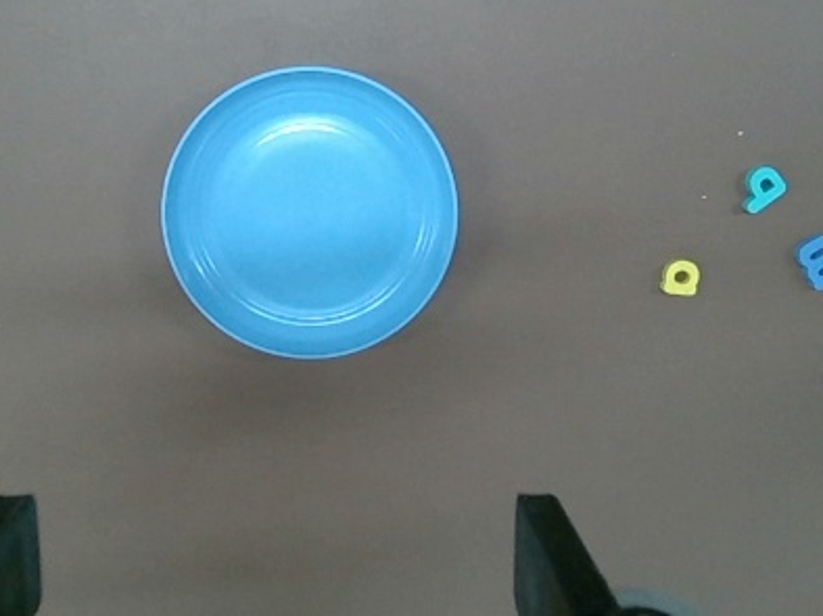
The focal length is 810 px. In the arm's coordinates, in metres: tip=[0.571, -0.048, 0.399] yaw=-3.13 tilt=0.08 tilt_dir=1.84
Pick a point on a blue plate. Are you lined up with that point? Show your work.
Blue plate: pixel (310, 211)
Spot straight below the gripper: (303, 203)
Offset right in the image ≈ 0.005 m
Offset up in the image ≈ -0.006 m
Image right, in the arm's axes = (cos(yaw), sin(yaw)) = (cos(-3.13), sin(-3.13)) = (-1.000, -0.012)
Image up, in the arm's axes = (-sin(yaw), cos(yaw)) = (0.012, -1.000)
Move = offset right × image right + offset up × image up = 0.005 × (-1.000, -0.012) + (-0.006) × (0.012, -1.000) = (-0.005, 0.006) m
Goal = tip + move = (0.571, -0.048) + (-0.005, 0.006) = (0.566, -0.042) m
Distance to move = √((-0.005)² + 0.006²) = 0.008 m
Lined up (within 0.02 m)? 0.008 < 0.02, so yes
